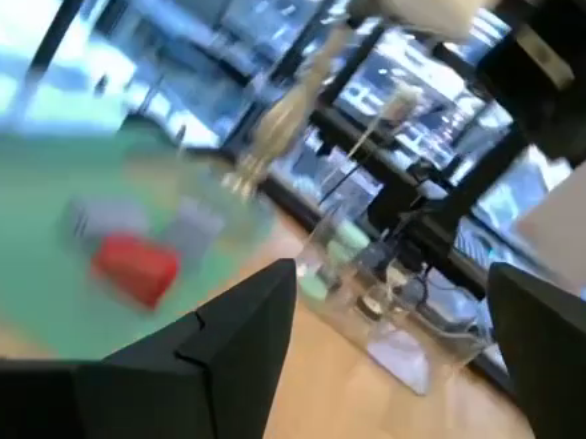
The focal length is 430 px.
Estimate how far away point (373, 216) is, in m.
1.134
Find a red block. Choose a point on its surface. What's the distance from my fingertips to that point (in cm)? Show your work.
Where the fingertips would meet: pixel (390, 279), depth: about 11.0 cm
Red block: pixel (133, 265), depth: about 31.9 cm
Ahead = object depth - fingertip depth = 31.9 - 11.0 = 20.9 cm
Right of the fingertips: about -17.1 cm
Down from the fingertips: about 2.7 cm
Distance = sqrt(ahead^2 + right^2 + down^2) = sqrt(20.9^2 + (-17.1)^2 + 2.7^2) = 27.1 cm
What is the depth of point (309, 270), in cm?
54.1
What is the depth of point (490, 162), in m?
0.631
